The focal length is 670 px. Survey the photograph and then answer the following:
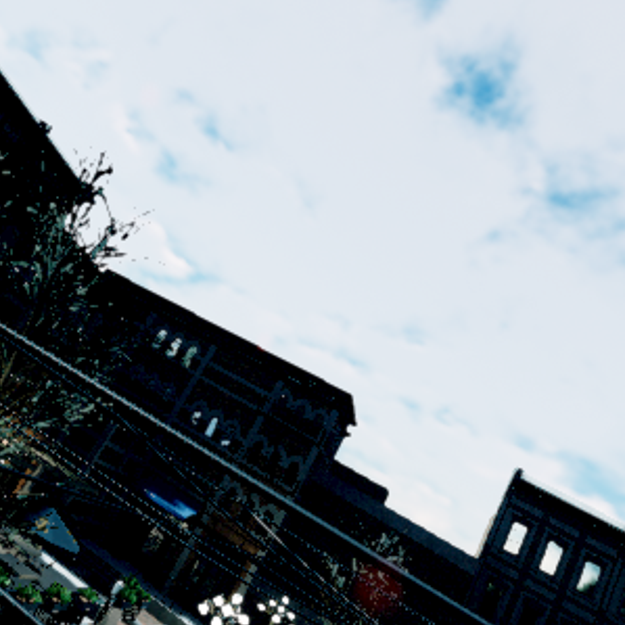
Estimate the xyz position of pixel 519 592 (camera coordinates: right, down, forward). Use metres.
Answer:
(8.78, 12.18, 33.41)

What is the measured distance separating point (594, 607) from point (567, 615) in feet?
4.17

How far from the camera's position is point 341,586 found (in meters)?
26.5

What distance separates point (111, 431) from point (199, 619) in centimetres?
925

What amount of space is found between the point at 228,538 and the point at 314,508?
474 cm

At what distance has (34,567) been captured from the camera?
2176 centimetres

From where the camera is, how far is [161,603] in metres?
29.1

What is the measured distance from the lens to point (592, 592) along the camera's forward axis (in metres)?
33.4

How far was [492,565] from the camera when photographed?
33.9 m

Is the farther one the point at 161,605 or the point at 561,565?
the point at 561,565

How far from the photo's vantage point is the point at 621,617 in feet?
108

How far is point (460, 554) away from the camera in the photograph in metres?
33.0

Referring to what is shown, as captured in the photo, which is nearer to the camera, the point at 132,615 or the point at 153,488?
the point at 132,615

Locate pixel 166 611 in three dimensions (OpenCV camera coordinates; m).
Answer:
(-6.34, 12.11, 28.61)

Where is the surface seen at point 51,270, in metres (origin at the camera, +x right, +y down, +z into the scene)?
(-6.04, -1.00, 14.53)

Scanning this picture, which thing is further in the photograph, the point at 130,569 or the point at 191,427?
the point at 191,427

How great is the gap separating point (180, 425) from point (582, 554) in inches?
759

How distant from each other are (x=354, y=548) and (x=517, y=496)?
35.3m

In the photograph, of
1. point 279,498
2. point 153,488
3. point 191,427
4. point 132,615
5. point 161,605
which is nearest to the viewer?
point 279,498

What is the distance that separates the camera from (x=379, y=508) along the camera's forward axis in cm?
3391

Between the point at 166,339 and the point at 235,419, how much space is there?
5755 mm

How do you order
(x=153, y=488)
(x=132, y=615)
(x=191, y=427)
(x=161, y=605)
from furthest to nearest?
(x=191, y=427)
(x=153, y=488)
(x=161, y=605)
(x=132, y=615)

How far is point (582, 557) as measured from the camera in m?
34.0
